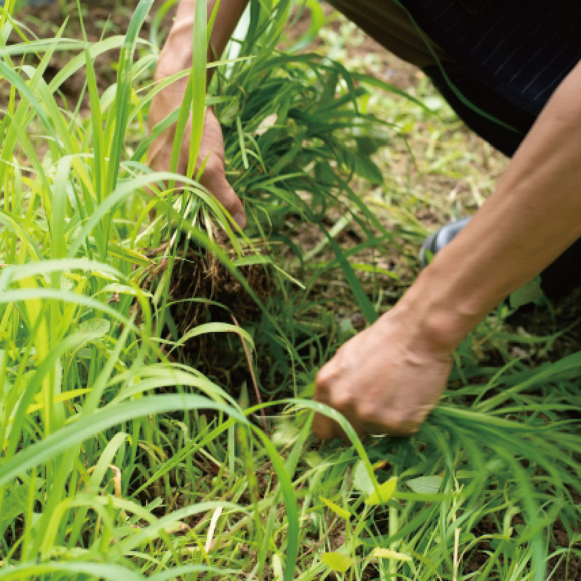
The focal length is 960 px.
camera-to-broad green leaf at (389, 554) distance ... 74.6 cm.
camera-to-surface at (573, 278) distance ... 111.4 cm.
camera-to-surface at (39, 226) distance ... 92.0 cm.
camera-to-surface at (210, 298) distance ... 91.2 cm.
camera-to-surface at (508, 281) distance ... 77.1 cm.
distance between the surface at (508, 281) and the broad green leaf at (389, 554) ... 23.6 cm.
